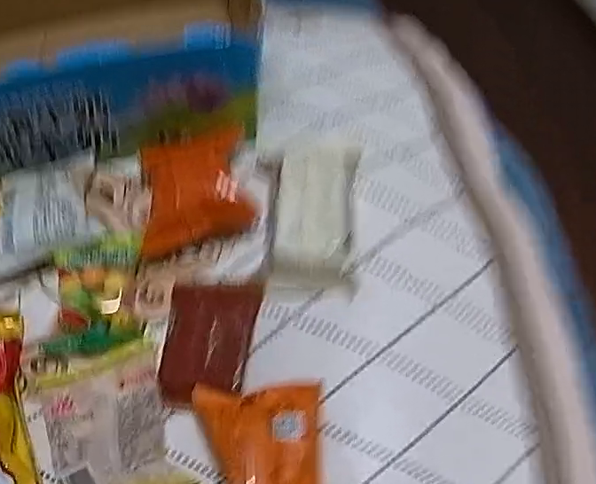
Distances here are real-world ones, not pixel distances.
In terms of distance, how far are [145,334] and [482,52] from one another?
1760mm

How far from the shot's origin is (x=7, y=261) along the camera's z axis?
1.215ft

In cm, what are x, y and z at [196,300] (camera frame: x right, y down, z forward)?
(-6.9, 3.9, 36.4)

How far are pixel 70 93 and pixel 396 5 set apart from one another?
180.4cm

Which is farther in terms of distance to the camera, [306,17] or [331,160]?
[306,17]

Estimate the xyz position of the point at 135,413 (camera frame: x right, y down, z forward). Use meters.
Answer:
(-0.101, 0.107, 0.320)

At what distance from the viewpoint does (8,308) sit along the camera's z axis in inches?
13.97

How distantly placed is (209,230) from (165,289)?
0.053 meters

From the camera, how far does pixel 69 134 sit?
1.328 ft

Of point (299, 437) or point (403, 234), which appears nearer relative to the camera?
point (299, 437)

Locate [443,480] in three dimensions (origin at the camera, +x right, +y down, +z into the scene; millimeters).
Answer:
(93, 140, 302)

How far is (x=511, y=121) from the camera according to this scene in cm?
157.7

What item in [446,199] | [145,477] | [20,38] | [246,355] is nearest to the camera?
[145,477]

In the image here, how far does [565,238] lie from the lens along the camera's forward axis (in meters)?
1.343

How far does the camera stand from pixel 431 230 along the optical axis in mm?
400

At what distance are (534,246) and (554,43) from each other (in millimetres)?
1823

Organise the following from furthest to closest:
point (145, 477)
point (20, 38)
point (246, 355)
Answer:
point (20, 38) > point (246, 355) > point (145, 477)

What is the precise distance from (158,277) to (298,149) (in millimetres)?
149

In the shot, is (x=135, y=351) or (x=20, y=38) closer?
(x=135, y=351)

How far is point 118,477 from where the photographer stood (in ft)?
0.928

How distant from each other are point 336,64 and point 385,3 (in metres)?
1.608

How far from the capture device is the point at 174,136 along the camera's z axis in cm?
43.1

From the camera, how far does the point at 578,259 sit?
1311 millimetres
